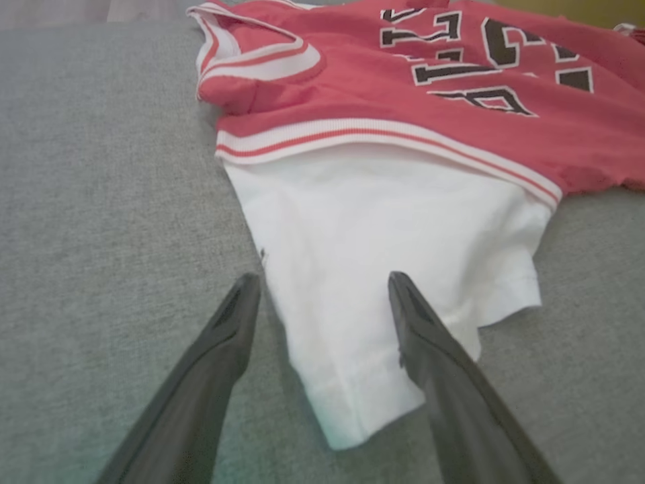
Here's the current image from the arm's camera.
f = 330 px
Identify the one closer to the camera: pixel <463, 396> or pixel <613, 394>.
Pixel <463, 396>
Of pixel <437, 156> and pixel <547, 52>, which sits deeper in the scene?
Pixel <547, 52>
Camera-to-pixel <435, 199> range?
137mm
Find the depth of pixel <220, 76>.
149mm
